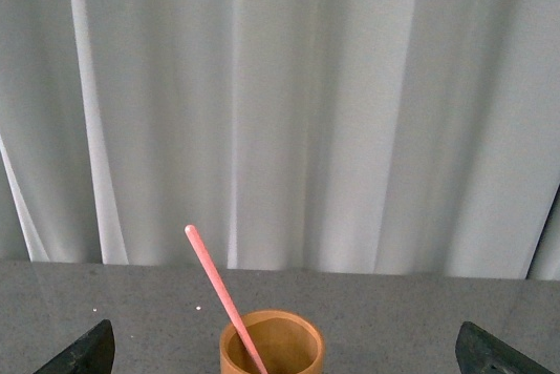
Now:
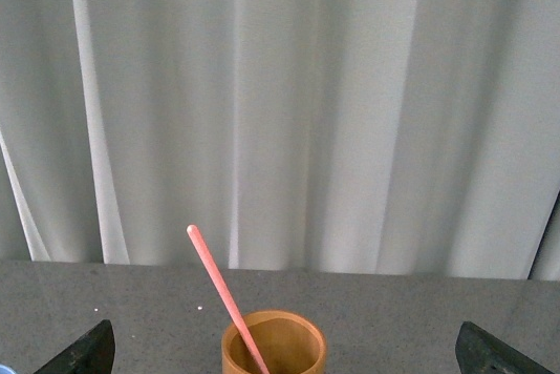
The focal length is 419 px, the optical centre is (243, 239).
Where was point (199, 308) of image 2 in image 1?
[198, 308]
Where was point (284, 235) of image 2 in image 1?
[283, 235]
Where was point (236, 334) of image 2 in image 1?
[234, 334]
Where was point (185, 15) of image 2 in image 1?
[183, 15]
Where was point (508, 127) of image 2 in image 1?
[505, 127]
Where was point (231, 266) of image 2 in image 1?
[229, 266]
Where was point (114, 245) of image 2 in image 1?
[113, 245]
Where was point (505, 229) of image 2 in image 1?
[504, 229]
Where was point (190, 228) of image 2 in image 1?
[188, 228]
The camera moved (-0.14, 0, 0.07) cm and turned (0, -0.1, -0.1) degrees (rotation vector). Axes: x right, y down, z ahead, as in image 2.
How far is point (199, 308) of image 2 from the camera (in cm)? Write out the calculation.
Same point in image 1: (198, 308)
Lens distortion: small
With the camera's turn undone = (198, 308) rotated by (0, 0.1, 0.1) degrees = (199, 308)
Parallax in x = 199 − 199 = 0 px, too small to triangulate
Estimated depth ≈ 56.6 cm
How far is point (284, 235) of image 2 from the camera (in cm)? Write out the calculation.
Same point in image 1: (283, 235)
Lens distortion: small
With the camera's turn undone = (283, 235) rotated by (0, 0.1, 0.1) degrees = (284, 235)
Parallax in x = 284 − 284 = 0 px, too small to triangulate
Estimated depth ≈ 62.6 cm
